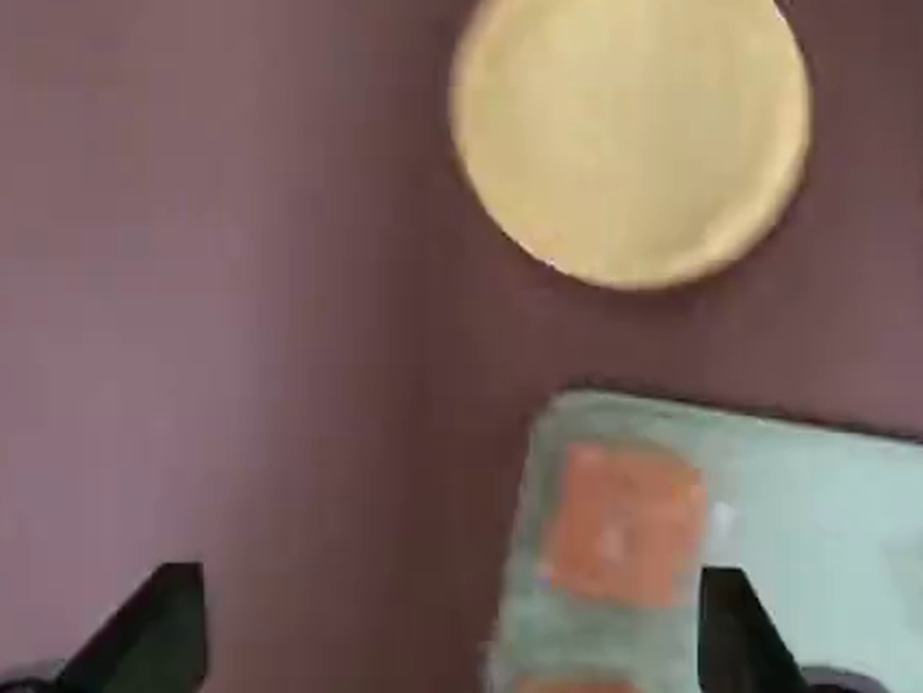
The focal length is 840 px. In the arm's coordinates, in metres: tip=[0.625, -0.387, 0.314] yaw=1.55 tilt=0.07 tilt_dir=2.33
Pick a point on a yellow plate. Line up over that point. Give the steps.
Yellow plate: at (631, 120)
Going straight down, the gripper lands at: (467, 355)
Error right in the image ≈ 0.089 m
Error up in the image ≈ 0.128 m
Image right, in the arm's axes = (cos(yaw), sin(yaw)) = (cos(1.55), sin(1.55)) = (0.021, 1.000)
Image up, in the arm's axes = (-sin(yaw), cos(yaw)) = (-1.000, 0.021)
Move = error right * image right + error up * image up = 0.089 * (0.021, 1.000) + 0.128 * (-1.000, 0.021) = (-0.126, 0.092) m
New position = tip + move = (0.625, -0.387) + (-0.126, 0.092) = (0.499, -0.295) m
Length of the move = sqrt((-0.126)^2 + 0.092^2) = 0.156 m
Lined up already (within 0.02 m)? 0.156 >= 0.02, so no
